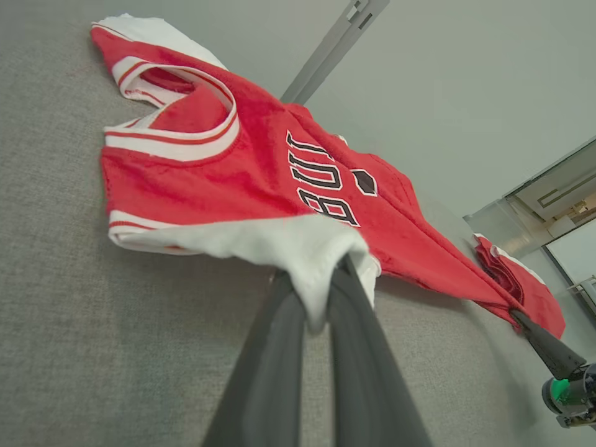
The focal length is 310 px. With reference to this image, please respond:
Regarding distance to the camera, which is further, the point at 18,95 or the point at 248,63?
the point at 248,63

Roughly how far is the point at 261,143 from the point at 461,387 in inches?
10.93

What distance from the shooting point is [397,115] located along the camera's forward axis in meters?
0.762

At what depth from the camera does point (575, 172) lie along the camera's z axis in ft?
11.808

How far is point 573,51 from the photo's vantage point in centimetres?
69.8

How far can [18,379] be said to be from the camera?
105mm

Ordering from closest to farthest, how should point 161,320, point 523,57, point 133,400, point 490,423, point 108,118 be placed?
1. point 133,400
2. point 161,320
3. point 108,118
4. point 490,423
5. point 523,57

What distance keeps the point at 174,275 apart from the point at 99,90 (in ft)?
0.449

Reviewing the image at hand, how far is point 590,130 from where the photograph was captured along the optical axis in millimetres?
916

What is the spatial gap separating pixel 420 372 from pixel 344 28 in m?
0.600

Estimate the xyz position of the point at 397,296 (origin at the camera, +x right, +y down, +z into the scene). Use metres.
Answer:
(0.091, 0.067, 0.279)

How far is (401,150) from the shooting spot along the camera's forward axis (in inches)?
33.94

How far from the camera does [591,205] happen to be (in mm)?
3467

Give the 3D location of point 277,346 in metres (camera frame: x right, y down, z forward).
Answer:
(-0.004, 0.024, 0.061)

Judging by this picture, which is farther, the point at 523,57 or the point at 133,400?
the point at 523,57

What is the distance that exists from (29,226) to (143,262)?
0.049m

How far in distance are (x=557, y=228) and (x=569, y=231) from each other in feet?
1.635

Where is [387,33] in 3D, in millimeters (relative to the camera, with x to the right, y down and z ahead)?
(184, -389, 603)

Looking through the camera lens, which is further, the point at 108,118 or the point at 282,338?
the point at 108,118

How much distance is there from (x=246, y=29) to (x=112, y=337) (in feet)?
1.894

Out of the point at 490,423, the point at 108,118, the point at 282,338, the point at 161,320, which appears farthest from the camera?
the point at 490,423

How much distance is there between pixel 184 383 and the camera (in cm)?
13.7

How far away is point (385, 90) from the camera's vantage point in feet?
2.307
